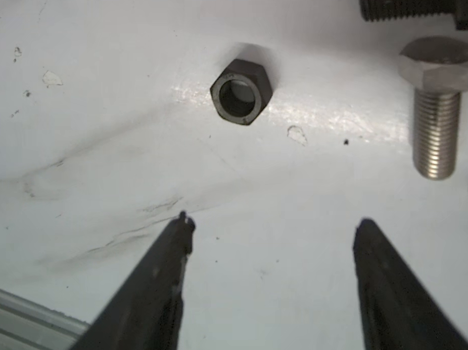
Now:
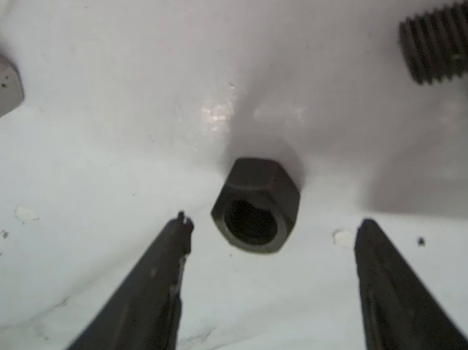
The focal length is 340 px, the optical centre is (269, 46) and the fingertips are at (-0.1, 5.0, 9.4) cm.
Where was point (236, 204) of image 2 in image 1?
[229, 83]
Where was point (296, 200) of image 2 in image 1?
[270, 96]
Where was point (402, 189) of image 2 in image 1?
[341, 99]
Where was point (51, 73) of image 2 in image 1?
out of view
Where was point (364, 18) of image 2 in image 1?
out of view
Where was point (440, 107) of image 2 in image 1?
[375, 46]
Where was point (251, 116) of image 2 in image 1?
[251, 30]
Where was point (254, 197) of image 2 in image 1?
[243, 80]
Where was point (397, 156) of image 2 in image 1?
[342, 76]
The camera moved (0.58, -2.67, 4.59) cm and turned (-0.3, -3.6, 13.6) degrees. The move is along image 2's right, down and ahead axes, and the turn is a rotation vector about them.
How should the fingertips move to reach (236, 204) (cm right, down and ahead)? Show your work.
Same point in image 1: (229, 83)
Lens distortion: small
Corrected for the turn = (229, 83) rotated by (0.3, 3.6, -13.6) degrees = (260, 87)
Shift in y = 87 - 204 = -117 px
Pixels from centre = 87 - 46 = 41 px
Depth = (focal length * move down - pixels from centre * move ahead) / shift = (340 * (-2.67) - 41 * 4.59) / (-117) = (-907.8 - 188.19) / (-117) = -1095.99 / (-117) = 9.4 cm
Right of the camera ~ -0.9 cm
Down from the camera ~ 4.1 cm
Offset = (right, down, depth) - fingertips = (-0.9, 4.1, 9.4) - (-0.1, 5.0, 9.4) = (-0.8, -0.9, 0.0) cm
If I closed now, would that point be between the fingertips? yes
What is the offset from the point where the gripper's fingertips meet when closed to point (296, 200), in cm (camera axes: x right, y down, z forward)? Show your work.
Same point in image 1: (270, 96)
Lens distortion: small
Corrected for the turn = (270, 96) rotated by (0.3, 3.6, -13.6) degrees = (303, 90)
Shift in y = 90 - 200 = -110 px
Pixels from centre = 90 - 46 = 44 px
Depth = (focal length * move down - pixels from centre * move ahead) / shift = (340 * (-2.67) - 44 * 4.59) / (-110) = (-907.8 - 201.96) / (-110) = -1109.76 / (-110) = 10.1 cm
Right of the camera ~ 0.8 cm
Down from the camera ~ 4.3 cm
Offset = (right, down, depth) - fingertips = (0.8, 4.3, 10.1) - (-0.1, 5.0, 9.4) = (0.9, -0.7, 0.7) cm
If I closed now, would that point be between the fingertips? maybe
